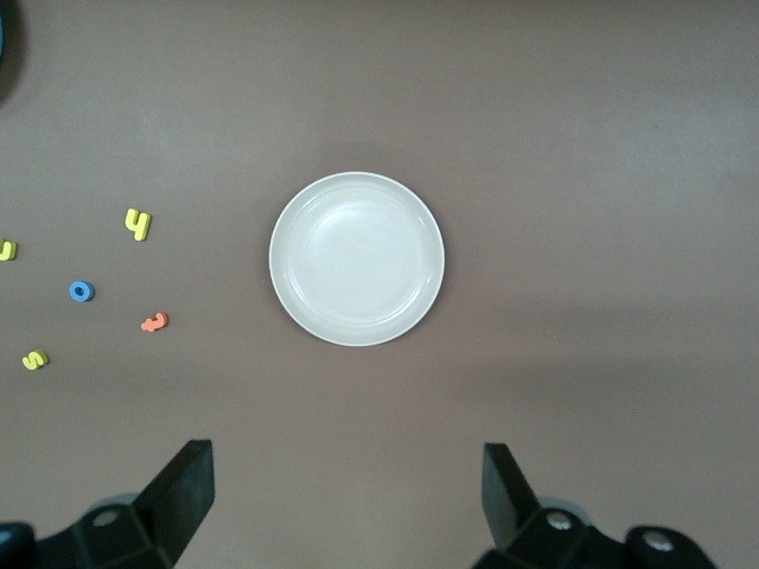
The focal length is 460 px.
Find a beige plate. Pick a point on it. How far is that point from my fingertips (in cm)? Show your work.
Where the fingertips would meet: pixel (352, 453), depth ~ 16.4 cm
Beige plate: pixel (356, 259), depth ~ 53.9 cm
Forward = object depth - fingertip depth = 53.9 - 16.4 = 37.5 cm
Right of the fingertips ~ -2.0 cm
Down from the fingertips ~ -9.2 cm
Straight-line distance = sqrt(forward**2 + right**2 + down**2) = sqrt(37.5**2 + (-2.0)**2 + (-9.2)**2) = 38.7 cm
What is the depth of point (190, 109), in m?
0.518
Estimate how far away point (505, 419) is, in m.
0.569
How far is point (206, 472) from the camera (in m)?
0.143
